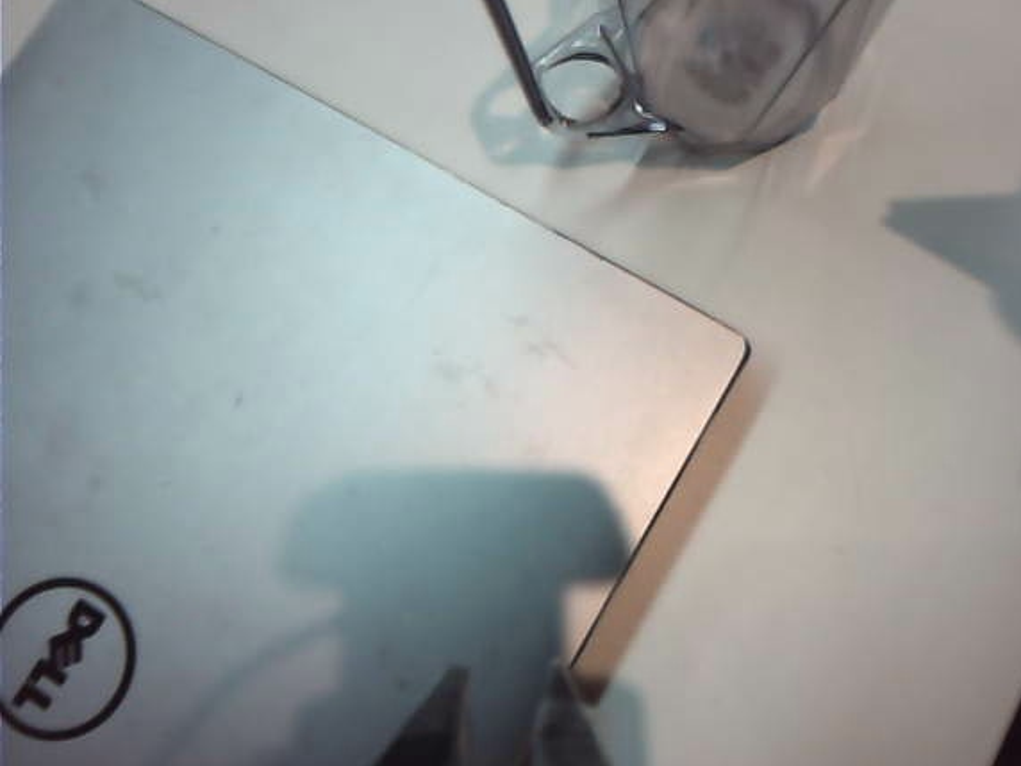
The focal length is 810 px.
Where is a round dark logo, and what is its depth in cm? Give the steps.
Pixel: (65, 629)
Opposite edges: (67, 577), (67, 738)
Span in the image = 738 - 577 = 161 px
Actual span ~ 4.0 cm
Distance = focal length * actual span / span in the image = 810 * 4.0 / 161 = 20.1 cm
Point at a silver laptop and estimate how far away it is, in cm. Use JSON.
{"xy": [350, 436], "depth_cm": 21.3}
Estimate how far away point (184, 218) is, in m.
0.225
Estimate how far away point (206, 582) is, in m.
0.209
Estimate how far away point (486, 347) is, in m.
0.215
